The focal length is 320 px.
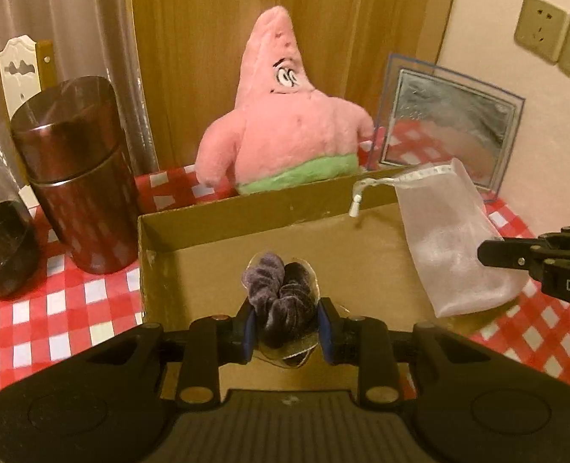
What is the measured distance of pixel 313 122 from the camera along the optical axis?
308mm

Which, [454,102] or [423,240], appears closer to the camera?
[423,240]

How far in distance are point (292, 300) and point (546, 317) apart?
38.4cm

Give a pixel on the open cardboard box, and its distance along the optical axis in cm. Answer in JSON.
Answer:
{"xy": [179, 230], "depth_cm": 32.1}

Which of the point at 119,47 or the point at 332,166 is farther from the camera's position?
the point at 119,47

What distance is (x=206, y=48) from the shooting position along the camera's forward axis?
0.33 meters

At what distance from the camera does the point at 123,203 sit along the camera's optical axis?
0.959 feet

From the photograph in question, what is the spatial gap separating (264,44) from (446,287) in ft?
1.03

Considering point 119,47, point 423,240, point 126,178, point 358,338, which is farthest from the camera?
point 119,47

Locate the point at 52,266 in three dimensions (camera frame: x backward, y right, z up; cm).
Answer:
(-31.1, -28.6, -4.4)

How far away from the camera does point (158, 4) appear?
0.27 meters

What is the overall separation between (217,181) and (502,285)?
0.28 m

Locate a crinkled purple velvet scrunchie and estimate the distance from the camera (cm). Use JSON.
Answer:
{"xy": [282, 298], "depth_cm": 13.6}

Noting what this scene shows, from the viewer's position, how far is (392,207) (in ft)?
1.32

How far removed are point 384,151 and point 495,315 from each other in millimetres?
265

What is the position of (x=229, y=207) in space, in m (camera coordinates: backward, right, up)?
(-0.320, -0.057, 0.025)

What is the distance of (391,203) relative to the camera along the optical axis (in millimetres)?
407

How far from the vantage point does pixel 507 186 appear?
0.43 metres

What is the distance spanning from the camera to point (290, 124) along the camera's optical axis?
0.30 m
